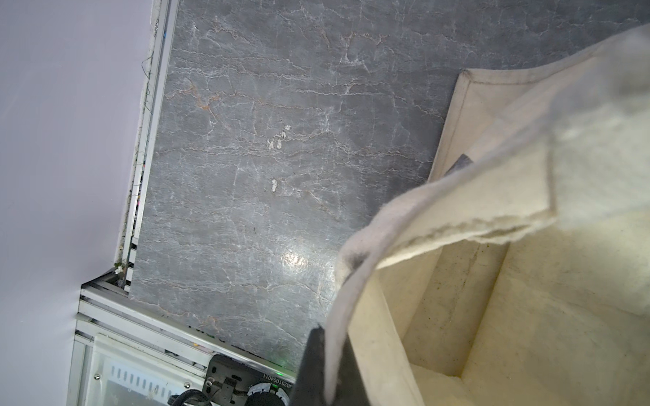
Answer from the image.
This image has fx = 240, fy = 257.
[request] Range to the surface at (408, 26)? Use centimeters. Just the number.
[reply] 26.3
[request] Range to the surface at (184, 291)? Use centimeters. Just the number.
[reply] 34.7
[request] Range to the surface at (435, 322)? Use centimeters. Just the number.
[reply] 29.7
